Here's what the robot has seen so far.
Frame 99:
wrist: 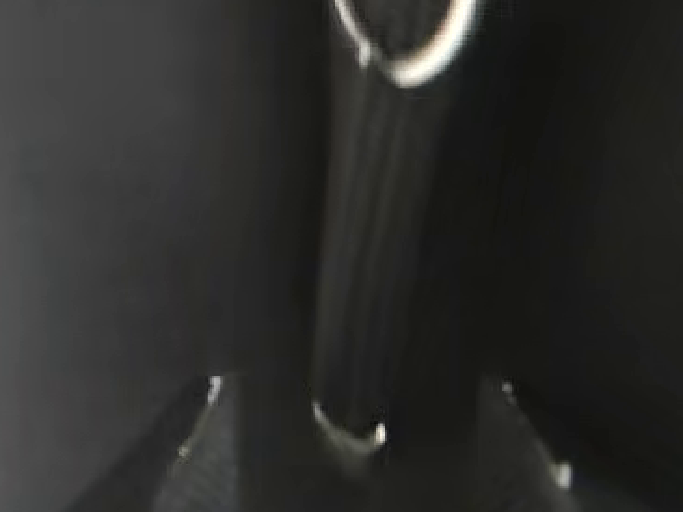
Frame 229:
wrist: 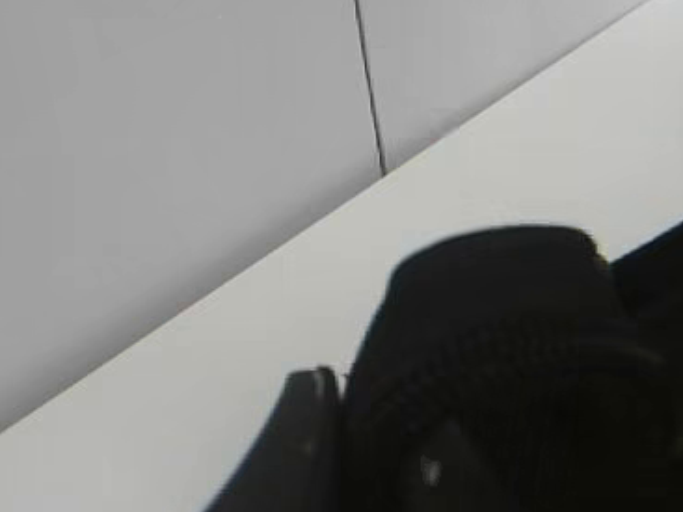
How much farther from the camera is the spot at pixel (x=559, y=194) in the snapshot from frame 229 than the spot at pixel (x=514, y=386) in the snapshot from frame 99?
43.1 centimeters.
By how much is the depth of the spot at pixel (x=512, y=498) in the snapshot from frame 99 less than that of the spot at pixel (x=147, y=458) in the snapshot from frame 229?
32.6 centimeters.
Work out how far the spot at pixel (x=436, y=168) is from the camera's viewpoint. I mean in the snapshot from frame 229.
Roughly 58.9 centimeters.
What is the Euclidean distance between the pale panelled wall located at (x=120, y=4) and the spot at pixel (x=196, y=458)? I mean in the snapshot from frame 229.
Roughly 21.7 centimeters.
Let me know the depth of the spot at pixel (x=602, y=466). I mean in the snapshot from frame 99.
Roughly 9.5 centimeters.
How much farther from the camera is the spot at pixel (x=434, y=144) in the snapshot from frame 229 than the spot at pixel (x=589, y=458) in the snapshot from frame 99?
51.5 centimeters.
